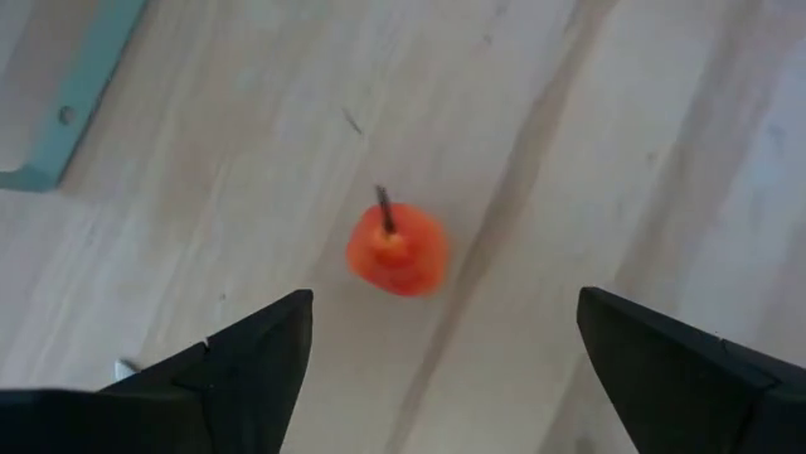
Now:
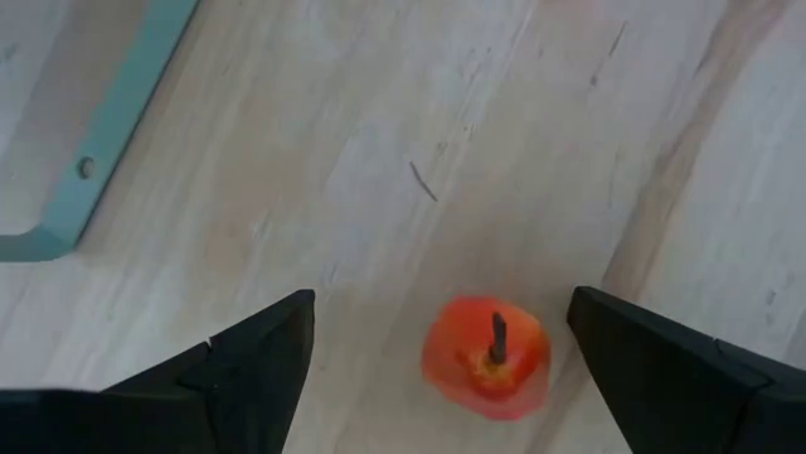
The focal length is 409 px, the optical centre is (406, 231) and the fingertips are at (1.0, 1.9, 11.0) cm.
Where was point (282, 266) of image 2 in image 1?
[237, 199]
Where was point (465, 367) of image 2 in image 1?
[372, 248]
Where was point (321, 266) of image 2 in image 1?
[269, 197]
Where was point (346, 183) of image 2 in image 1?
[288, 127]
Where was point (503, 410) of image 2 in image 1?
[405, 279]
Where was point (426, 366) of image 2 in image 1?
[348, 259]
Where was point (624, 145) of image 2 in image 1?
[510, 90]
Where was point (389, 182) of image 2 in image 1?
[323, 125]
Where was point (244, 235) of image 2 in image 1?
[205, 174]
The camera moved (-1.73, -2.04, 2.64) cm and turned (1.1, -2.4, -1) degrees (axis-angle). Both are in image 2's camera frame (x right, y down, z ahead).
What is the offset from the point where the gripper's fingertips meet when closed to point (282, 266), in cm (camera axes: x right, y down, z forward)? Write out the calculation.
In image 1: (237, 199)
Lens distortion: small
With the camera's turn undone = (237, 199) rotated by (-1.1, 2.4, 1) degrees = (257, 205)
Shift in y = 205 − 266 = -61 px
Pixels from centre = 205 − 231 = -26 px
Depth = (focal length × move down − pixels from centre × move ahead) ÷ shift = (409 × (-2.04) − (-26) × 2.64) ÷ (-61) = (-834.36 − (-68.64)) ÷ (-61) = -765.72 ÷ (-61) = 12.6 cm
Right of the camera = (x − centre x) × depth ÷ focal length = (282 − 406) × 12.6 ÷ 409 = -3.8 cm
Down from the camera = (y − centre y) × depth ÷ focal length = (266 − 231) × 12.6 ÷ 409 = 1.1 cm
Offset = (right, down, depth) − fingertips = (-3.8, 1.1, 12.6) − (1.0, 1.9, 11.0) = (-4.8, -0.8, 1.6) cm
If I closed now, would that point be between the fingertips? no
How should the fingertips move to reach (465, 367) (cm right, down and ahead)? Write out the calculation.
In image 1: (372, 248)
Lens distortion: small
With the camera's turn undone = (372, 248) rotated by (-1.1, 2.4, 1) degrees = (389, 255)
Shift in y = 255 − 367 = -112 px
Pixels from centre = 255 − 231 = 24 px
Depth = (focal length × move down − pixels from centre × move ahead) ÷ shift = (409 × (-2.04) − 24 × 2.64) ÷ (-112) = (-834.36 − 63.36) ÷ (-112) = -897.72 ÷ (-112) = 8.0 cm
Right of the camera = (x − centre x) × depth ÷ focal length = (465 − 406) × 8.0 ÷ 409 = 1.2 cm
Down from the camera = (y − centre y) × depth ÷ focal length = (367 − 231) × 8.0 ÷ 409 = 2.7 cm
Offset = (right, down, depth) − fingertips = (1.2, 2.7, 8.0) − (1.0, 1.9, 11.0) = (0.2, 0.8, -3.0) cm
If I closed now, would that point be between the fingertips? maybe
